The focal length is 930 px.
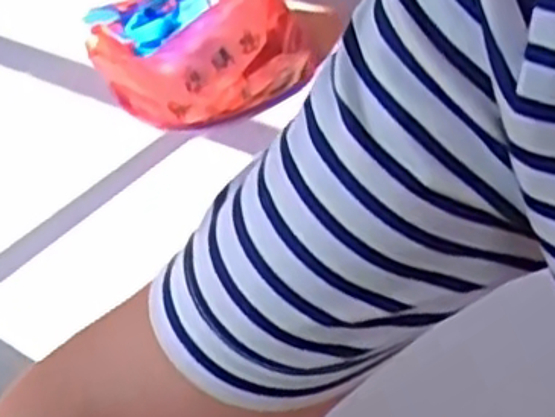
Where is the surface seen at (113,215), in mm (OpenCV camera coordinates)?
(-271, 12, 1517)

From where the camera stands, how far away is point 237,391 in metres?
0.273

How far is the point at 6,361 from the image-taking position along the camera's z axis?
1335 millimetres

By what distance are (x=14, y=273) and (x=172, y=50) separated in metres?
0.447

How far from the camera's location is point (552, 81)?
217 millimetres

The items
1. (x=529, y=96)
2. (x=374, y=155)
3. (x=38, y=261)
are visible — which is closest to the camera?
(x=529, y=96)

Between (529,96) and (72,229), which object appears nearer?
(529,96)

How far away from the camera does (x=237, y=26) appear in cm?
153.6

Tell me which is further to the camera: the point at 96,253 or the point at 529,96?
the point at 96,253

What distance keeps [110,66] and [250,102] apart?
256 millimetres

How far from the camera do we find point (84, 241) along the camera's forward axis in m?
1.474

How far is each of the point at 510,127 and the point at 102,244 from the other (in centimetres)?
133.9

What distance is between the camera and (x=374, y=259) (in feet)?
0.828

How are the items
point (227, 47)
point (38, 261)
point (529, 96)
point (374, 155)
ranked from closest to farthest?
point (529, 96)
point (374, 155)
point (38, 261)
point (227, 47)

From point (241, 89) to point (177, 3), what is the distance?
0.252 meters

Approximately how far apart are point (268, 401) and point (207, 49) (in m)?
1.311

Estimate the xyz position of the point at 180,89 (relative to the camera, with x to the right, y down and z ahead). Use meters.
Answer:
(-0.163, -0.200, 1.544)

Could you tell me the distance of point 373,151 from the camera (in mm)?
242

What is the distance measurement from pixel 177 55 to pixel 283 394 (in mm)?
1300

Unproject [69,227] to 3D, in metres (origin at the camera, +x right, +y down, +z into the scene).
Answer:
(-0.326, 0.030, 1.432)

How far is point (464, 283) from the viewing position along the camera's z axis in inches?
10.55

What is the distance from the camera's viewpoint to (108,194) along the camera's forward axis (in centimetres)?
149.5

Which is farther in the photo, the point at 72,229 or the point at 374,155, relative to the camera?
the point at 72,229
